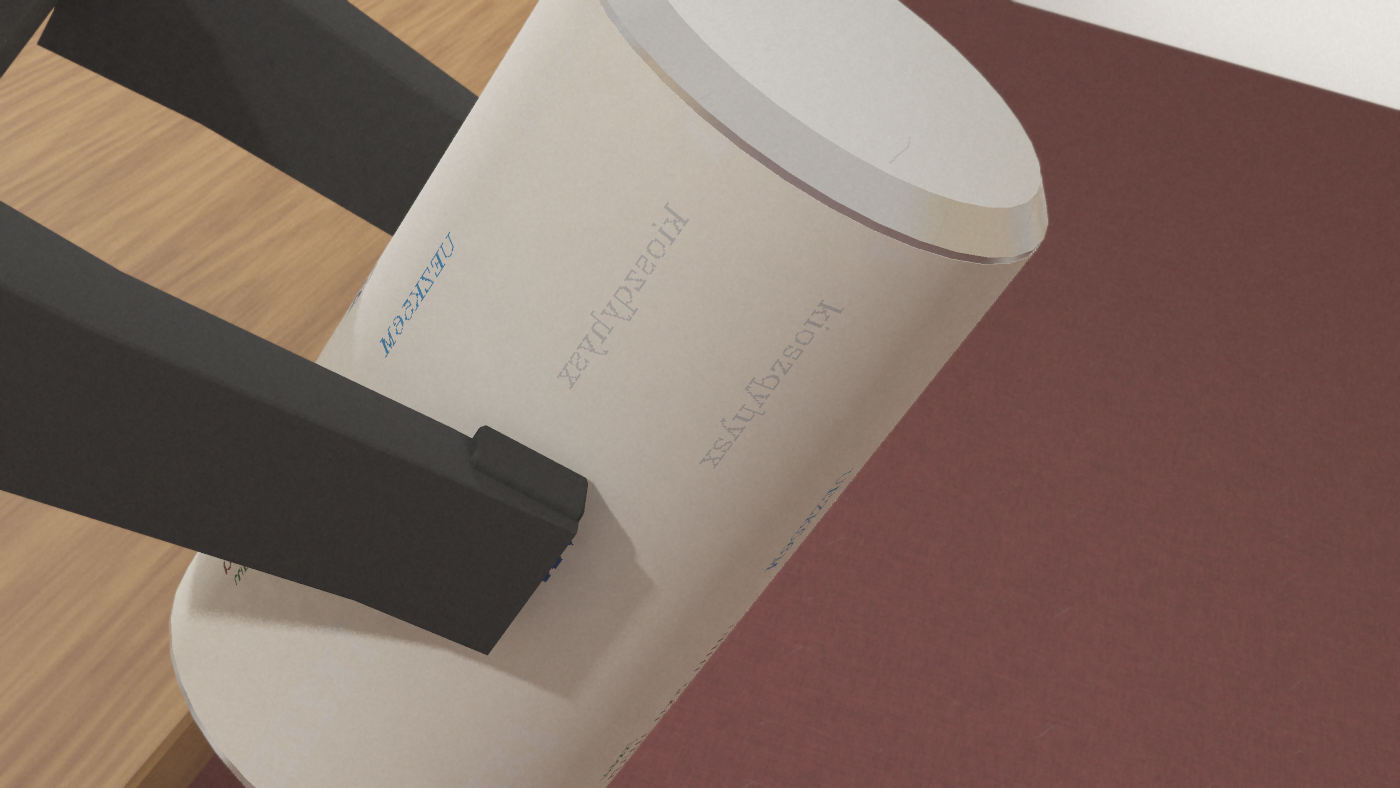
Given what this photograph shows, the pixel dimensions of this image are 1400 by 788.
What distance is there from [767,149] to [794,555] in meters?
1.967

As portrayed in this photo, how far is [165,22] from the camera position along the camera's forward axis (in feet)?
1.017

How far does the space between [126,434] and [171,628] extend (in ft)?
0.243

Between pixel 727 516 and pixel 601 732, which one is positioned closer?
pixel 727 516

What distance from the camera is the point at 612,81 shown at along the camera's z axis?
24.4 centimetres

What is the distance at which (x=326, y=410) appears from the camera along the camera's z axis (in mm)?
241

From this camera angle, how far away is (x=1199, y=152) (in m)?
3.886

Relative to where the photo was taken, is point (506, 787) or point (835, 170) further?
point (506, 787)

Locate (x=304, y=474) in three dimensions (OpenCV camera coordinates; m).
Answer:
(-0.043, 0.009, 0.243)

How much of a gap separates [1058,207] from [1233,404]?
2.178 ft

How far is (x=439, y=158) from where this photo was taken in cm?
31.5

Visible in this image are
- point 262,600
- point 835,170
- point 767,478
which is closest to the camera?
point 835,170

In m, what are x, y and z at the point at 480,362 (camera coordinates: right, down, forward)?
(-0.026, -0.004, 0.259)

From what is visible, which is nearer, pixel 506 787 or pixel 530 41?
pixel 530 41

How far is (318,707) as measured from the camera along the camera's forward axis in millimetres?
282

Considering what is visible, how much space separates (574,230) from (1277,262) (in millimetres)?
3298

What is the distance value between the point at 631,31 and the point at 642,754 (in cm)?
161.5

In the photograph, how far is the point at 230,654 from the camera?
0.289 meters

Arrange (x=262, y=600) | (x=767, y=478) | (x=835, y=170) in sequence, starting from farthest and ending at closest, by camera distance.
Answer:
(x=262, y=600)
(x=767, y=478)
(x=835, y=170)

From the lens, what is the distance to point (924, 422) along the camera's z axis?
2.560m

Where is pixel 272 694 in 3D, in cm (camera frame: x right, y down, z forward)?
(-5.5, 3.8, 28.5)

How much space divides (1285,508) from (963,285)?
2415 mm

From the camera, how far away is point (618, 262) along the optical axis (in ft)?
0.812
